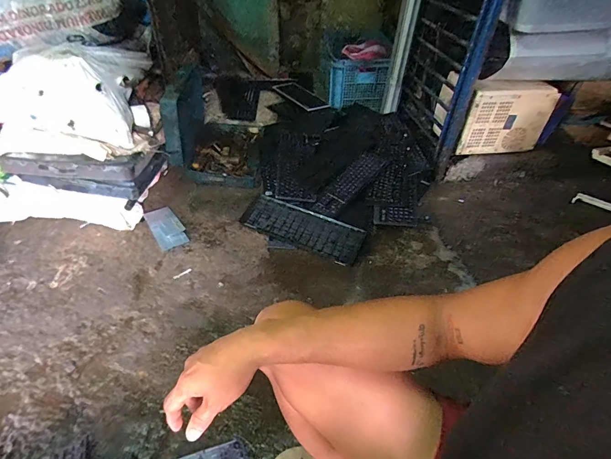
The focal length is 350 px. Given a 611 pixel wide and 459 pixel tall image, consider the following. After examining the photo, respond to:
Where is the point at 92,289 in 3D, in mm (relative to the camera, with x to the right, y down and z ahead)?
(-639, 180, 1056)

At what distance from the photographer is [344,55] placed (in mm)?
1778

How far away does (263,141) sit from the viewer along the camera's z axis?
1605mm

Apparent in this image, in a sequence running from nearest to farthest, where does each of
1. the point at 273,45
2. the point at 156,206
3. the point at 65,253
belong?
the point at 65,253 → the point at 156,206 → the point at 273,45

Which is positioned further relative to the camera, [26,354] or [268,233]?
[268,233]

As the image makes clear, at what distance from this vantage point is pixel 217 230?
127.3 cm

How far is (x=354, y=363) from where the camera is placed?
416mm

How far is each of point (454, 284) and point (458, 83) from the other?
779mm

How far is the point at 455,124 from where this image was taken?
54.68 inches

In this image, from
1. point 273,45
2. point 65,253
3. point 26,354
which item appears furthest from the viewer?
point 273,45

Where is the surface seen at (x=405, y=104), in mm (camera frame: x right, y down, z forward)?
(501, -622, 1761)

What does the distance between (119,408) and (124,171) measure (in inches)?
26.50

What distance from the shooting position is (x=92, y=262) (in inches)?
45.04

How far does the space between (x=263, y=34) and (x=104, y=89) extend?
3.932 feet

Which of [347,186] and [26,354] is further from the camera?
[347,186]

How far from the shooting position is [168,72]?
5.079 ft

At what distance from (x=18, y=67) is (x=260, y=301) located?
98.8cm

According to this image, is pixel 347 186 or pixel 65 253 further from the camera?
pixel 347 186

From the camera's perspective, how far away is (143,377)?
0.866 meters

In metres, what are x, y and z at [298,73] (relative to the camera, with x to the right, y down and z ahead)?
(-0.044, -0.959, 2.167)

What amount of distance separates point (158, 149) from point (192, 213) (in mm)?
265

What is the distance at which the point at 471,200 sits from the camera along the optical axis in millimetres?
1478

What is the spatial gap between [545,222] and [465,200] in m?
0.297
